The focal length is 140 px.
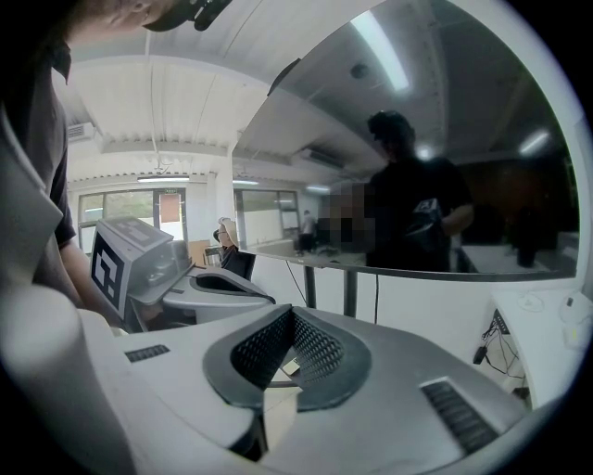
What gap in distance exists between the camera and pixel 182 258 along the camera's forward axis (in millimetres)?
135

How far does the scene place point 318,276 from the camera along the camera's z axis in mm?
1100

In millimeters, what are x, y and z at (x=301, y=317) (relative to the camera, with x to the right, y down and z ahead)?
(5, 55, 86)

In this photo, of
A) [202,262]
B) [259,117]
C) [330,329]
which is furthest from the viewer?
[202,262]

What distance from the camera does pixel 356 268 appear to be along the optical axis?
279 mm

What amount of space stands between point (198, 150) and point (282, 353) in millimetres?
3365

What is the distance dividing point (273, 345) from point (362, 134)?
0.353 metres

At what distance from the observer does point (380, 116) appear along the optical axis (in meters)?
0.196

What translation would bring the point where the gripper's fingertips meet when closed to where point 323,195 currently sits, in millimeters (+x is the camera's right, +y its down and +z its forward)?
(80, -150, 222)

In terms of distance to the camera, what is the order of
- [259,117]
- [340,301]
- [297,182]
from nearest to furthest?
[297,182] → [259,117] → [340,301]

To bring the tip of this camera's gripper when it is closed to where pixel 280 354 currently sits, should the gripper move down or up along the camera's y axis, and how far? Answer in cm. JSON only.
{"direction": "down", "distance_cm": 3.4}

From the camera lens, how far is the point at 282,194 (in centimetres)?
45.4

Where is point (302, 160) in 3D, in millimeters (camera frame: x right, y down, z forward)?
(25, -211, 368)

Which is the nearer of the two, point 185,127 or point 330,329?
point 330,329

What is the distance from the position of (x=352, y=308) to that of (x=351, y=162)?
1.562ft

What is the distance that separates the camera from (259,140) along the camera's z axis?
0.542 meters

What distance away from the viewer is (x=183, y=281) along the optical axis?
11.7cm

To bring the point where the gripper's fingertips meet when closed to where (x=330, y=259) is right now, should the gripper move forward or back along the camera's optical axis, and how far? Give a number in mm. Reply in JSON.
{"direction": "forward", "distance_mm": 226}

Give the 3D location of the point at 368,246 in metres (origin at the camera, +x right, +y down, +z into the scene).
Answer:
(0.147, 0.022, 0.257)

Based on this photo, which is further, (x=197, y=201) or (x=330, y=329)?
(x=197, y=201)

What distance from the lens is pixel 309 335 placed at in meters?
0.079

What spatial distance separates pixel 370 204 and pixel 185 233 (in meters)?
4.133

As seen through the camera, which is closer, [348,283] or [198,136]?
[348,283]

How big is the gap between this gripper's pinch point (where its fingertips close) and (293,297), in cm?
139.9

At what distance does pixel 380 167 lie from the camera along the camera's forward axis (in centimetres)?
22.0

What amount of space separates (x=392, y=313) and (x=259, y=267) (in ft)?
5.321

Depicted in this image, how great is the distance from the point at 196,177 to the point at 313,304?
4.152 meters
